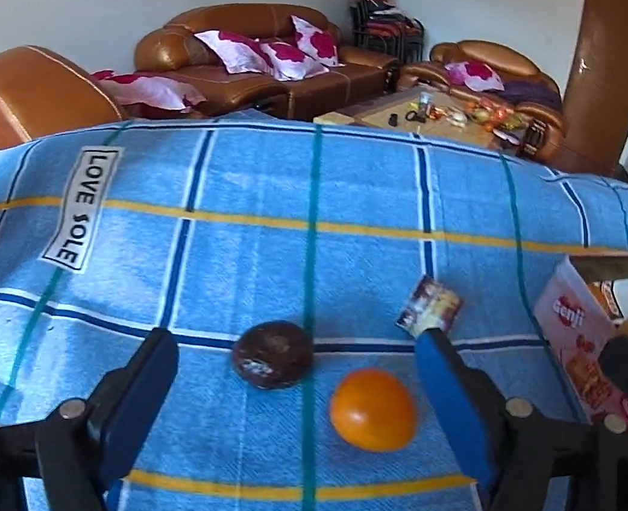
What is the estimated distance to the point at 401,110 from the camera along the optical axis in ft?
5.308

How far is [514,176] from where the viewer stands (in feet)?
0.868

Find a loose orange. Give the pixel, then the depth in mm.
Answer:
(372, 407), 141 mm

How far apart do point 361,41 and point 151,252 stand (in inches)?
149.41

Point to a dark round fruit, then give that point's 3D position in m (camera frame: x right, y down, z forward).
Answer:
(272,355), at (-0.018, 0.044, 0.157)

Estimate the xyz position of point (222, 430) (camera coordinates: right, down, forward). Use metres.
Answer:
(-0.040, 0.079, 0.148)

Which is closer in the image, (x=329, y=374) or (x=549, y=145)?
(x=329, y=374)

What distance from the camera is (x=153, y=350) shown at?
9.3cm

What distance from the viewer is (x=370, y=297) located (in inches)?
8.59

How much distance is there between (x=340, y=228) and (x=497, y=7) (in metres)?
4.142

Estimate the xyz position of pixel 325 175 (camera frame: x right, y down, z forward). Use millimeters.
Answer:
(8, -53, 245)

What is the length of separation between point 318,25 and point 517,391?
10.914ft

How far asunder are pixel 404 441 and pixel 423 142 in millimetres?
215

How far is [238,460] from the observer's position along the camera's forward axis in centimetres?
13.8

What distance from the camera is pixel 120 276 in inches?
7.69

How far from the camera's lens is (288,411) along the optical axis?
161 millimetres

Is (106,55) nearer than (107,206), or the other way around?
(107,206)

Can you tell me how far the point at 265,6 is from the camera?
2333mm

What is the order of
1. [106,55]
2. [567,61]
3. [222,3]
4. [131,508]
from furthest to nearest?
[567,61] → [222,3] → [106,55] → [131,508]
